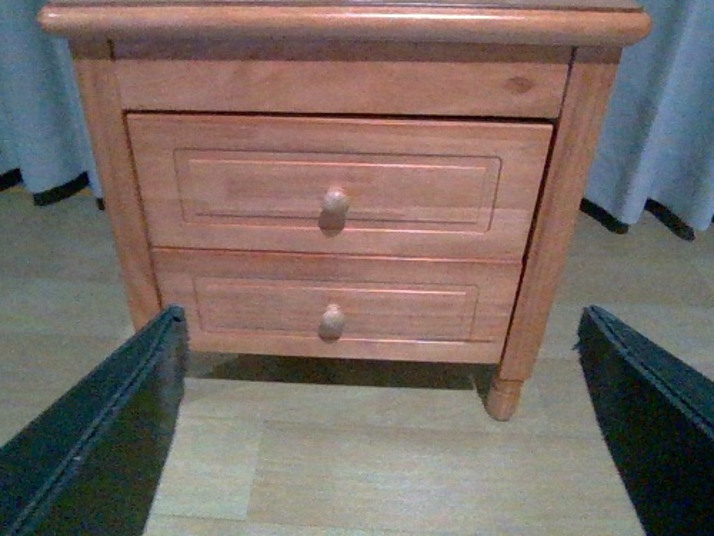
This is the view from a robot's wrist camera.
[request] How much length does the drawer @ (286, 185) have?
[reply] Looks like 0.374 meters.
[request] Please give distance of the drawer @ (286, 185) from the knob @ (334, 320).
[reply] Close to 0.171 meters.
